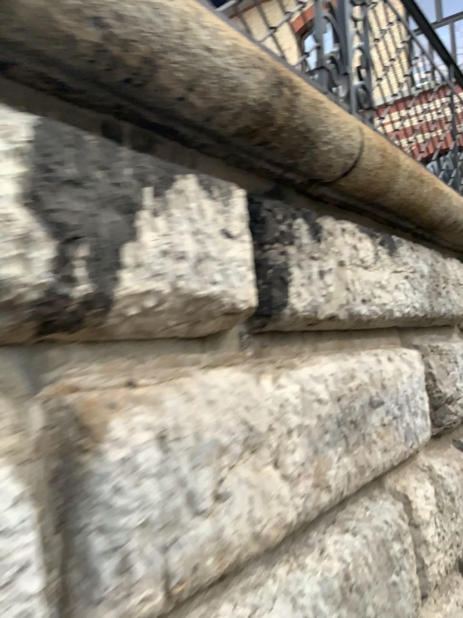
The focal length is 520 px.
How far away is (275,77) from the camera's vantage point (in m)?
1.04

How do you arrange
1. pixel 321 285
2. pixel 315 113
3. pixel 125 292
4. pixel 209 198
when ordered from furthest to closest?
pixel 321 285
pixel 315 113
pixel 209 198
pixel 125 292

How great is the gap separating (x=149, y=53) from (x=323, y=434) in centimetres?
90

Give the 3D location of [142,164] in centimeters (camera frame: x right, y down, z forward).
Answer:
(-15, -24, 88)

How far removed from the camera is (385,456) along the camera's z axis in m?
1.56

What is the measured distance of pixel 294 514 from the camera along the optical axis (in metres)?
1.09

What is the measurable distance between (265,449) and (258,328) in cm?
30

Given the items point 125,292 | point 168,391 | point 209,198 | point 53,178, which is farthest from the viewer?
point 209,198

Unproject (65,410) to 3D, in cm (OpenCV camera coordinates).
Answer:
(-25, 16, 77)

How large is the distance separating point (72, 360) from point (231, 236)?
1.38 feet

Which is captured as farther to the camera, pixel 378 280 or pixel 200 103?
pixel 378 280

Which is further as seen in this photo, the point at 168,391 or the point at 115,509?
the point at 168,391

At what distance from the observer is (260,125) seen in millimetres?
1080

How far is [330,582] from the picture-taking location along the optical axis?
113cm

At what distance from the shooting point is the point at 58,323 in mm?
758

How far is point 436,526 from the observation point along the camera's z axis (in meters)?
1.76

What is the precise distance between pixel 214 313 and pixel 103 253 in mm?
297

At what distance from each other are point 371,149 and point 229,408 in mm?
911

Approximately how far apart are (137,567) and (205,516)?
0.50 feet

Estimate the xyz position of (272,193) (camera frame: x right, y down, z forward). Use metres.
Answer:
(0.12, -0.30, 1.42)

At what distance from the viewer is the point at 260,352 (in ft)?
4.03

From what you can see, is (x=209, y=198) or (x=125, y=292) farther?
(x=209, y=198)

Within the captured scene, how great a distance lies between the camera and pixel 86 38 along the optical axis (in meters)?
0.73
